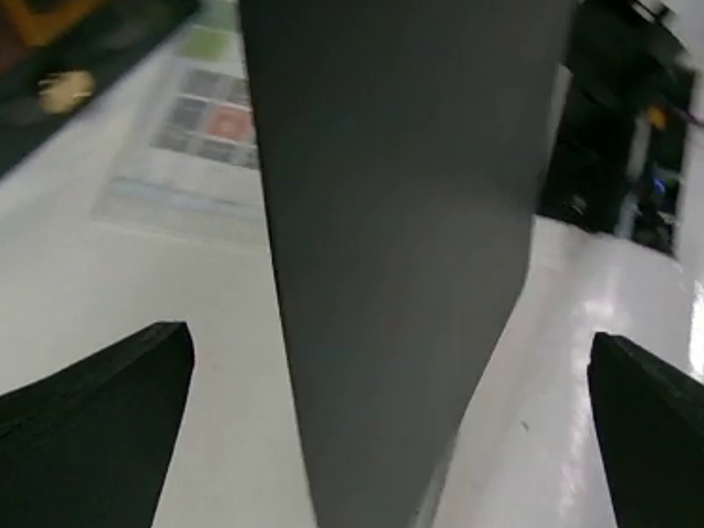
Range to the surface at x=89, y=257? 58.8cm
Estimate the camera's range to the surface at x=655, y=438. 10.4cm
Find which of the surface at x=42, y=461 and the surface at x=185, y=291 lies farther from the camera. the surface at x=185, y=291
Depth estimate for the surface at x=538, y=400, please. 51.2cm
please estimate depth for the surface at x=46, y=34 58.4cm
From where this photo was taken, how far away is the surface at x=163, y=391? 14.0cm
